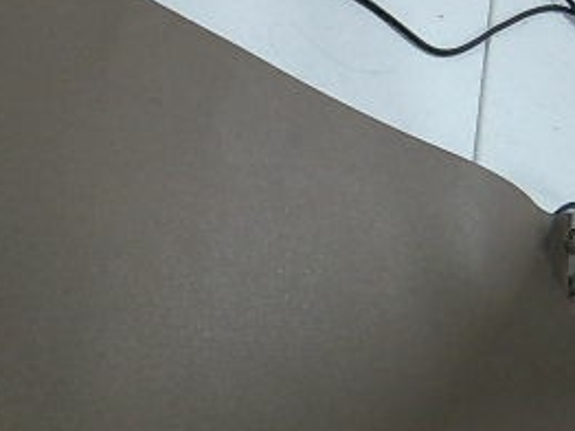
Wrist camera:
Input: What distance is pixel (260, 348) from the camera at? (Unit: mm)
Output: 276 millimeters
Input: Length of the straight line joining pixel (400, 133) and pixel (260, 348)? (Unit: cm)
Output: 9.4 centimeters
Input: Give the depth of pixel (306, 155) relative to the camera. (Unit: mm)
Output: 310 millimeters
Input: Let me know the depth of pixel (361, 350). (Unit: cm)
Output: 29.3 centimeters
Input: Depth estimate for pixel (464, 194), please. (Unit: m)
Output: 0.336 meters
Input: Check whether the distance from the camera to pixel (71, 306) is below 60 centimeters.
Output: Yes
